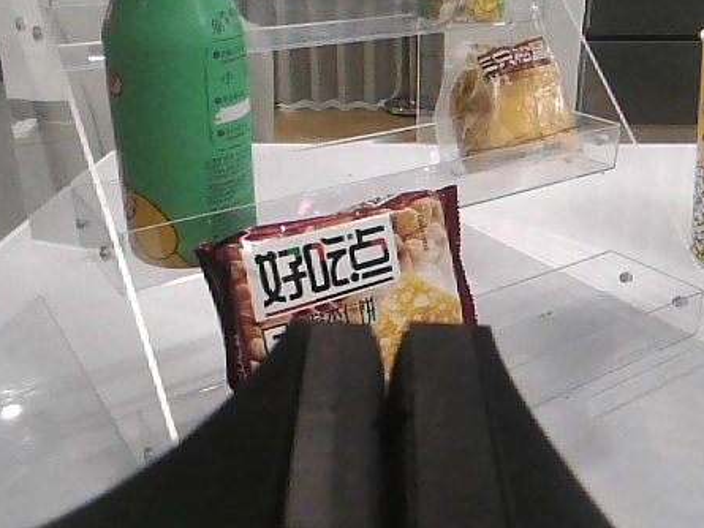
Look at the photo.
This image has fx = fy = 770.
* **the spot at (214, 48) depth value:** 352 mm
* **distance camera to the spot at (366, 495):** 79 mm
* **the spot at (646, 255) depth value:** 629 mm
* **dist the spot at (154, 119) to the spot at (366, 495):** 310 mm
* **the spot at (647, 166)/the spot at (214, 199) farther from lens:** The spot at (647, 166)
* **depth reading for the spot at (154, 119):** 360 mm
